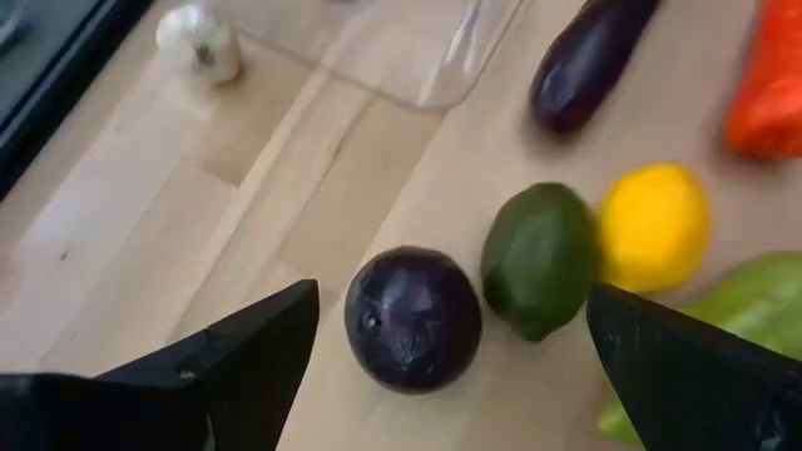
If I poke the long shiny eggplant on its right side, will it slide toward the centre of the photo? yes
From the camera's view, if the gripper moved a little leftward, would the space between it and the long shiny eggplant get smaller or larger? larger
